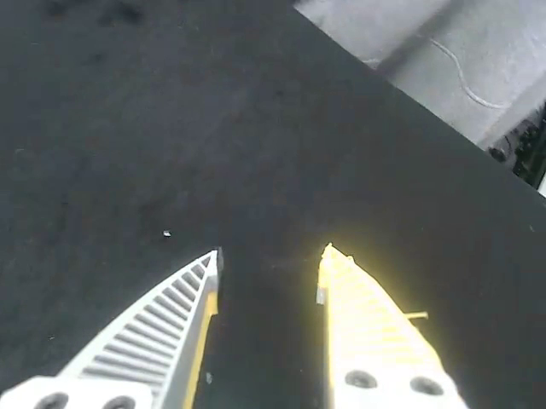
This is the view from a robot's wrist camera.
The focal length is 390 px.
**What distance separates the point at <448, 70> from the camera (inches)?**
~16.7 inches.

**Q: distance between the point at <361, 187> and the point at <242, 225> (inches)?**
~4.6 inches.

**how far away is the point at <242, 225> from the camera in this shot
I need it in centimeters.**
~32.3 centimeters.

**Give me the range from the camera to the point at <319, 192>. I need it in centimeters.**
~34.5 centimeters.

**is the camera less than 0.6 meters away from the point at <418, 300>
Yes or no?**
Yes.

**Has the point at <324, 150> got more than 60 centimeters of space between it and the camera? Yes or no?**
No.

